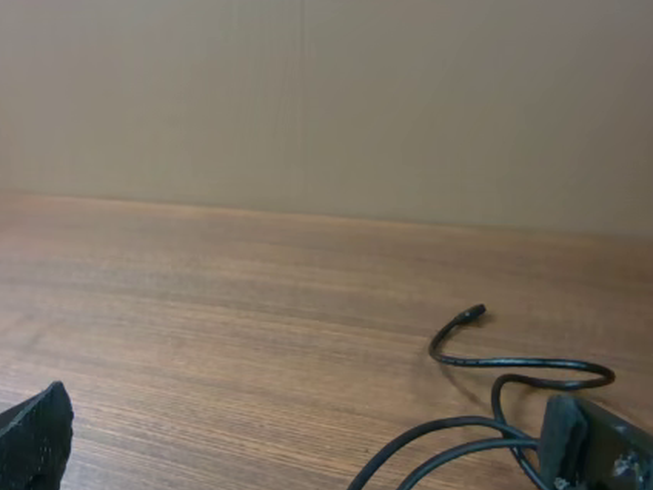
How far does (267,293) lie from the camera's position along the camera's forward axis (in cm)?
49.2

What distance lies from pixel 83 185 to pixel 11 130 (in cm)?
13.7

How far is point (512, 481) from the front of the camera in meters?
0.301

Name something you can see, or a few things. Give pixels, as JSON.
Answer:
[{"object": "cables", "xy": [502, 382]}]

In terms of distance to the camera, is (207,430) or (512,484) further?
(207,430)

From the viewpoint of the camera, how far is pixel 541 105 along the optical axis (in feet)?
1.802

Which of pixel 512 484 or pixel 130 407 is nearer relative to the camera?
pixel 512 484

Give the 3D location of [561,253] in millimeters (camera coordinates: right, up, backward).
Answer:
(259, -9, -557)

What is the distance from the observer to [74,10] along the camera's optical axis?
628mm

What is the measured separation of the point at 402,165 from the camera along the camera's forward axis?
2.024 ft

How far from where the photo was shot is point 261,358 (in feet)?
1.329

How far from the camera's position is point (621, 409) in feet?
1.150

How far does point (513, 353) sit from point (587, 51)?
0.331 meters

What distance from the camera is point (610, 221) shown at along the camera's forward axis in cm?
58.6

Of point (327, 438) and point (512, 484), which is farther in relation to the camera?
point (327, 438)

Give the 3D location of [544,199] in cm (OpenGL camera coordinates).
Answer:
(25.7, 5.4, -59.4)

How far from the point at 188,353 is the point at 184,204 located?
1.142 feet

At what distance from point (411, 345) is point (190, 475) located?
0.198 metres
